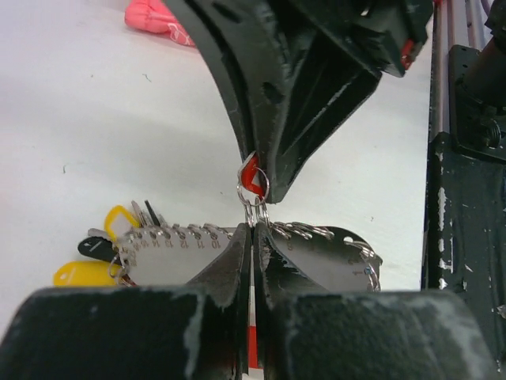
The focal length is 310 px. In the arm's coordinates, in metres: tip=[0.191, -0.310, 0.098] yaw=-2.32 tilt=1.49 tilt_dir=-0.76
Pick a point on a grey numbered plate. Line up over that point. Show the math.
Grey numbered plate: at (156, 256)
Going straight down, the gripper lands at: (252, 229)
Gap right in the picture ≈ -0.054 m
Gap up in the picture ≈ 0.001 m
Picture right, in the arm's axes = (cos(yaw), sin(yaw)) = (cos(-2.32), sin(-2.32)) = (-0.681, -0.732)
Picture up, in the arm's axes = (-sin(yaw), cos(yaw)) = (0.732, -0.681)
Move = gap right * picture right + gap up * picture up = -0.054 * (-0.681, -0.732) + 0.001 * (0.732, -0.681) = (0.038, 0.039) m
Goal = tip + move = (0.191, -0.310) + (0.038, 0.039) = (0.229, -0.271) m
Length of the move = sqrt(0.038^2 + 0.039^2) = 0.054 m
Lined up before moving (within 0.02 m)? 0.054 >= 0.02, so no
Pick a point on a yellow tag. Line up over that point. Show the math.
Yellow tag: at (76, 273)
Going straight down, the gripper lands at: (252, 229)
Gap right in the picture ≈ -0.117 m
Gap up in the picture ≈ 0.004 m
Picture right, in the arm's axes = (cos(yaw), sin(yaw)) = (cos(-2.32), sin(-2.32)) = (-0.681, -0.732)
Picture up, in the arm's axes = (-sin(yaw), cos(yaw)) = (0.732, -0.681)
Move = gap right * picture right + gap up * picture up = -0.117 * (-0.681, -0.732) + 0.004 * (0.732, -0.681) = (0.083, 0.083) m
Goal = tip + move = (0.191, -0.310) + (0.083, 0.083) = (0.274, -0.227) m
Length of the move = sqrt(0.083^2 + 0.083^2) = 0.117 m
Lined up before moving (within 0.02 m)? 0.117 >= 0.02, so no
